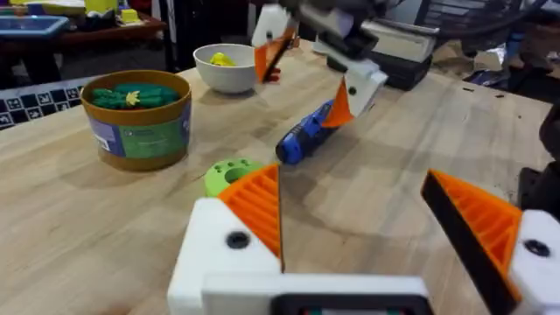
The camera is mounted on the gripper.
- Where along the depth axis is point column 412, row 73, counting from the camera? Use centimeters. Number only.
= 73.4
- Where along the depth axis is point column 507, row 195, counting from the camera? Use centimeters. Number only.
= 46.7
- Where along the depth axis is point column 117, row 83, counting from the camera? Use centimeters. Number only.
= 47.1
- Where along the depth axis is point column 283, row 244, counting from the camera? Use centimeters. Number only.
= 36.0
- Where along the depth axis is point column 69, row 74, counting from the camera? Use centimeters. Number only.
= 280.3
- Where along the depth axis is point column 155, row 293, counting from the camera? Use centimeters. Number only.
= 30.1
